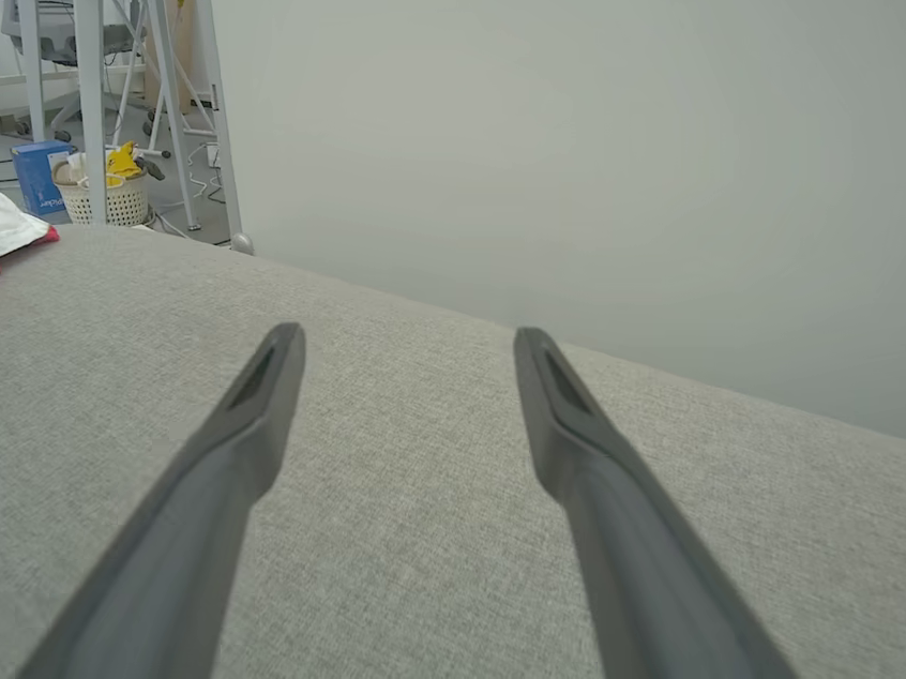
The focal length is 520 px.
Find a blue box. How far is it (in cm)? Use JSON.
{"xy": [36, 155], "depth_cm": 152.9}
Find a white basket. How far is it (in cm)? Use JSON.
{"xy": [127, 204], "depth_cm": 143.6}
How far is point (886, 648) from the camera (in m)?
0.16
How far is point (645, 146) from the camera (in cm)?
44.6
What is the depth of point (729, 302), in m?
0.46
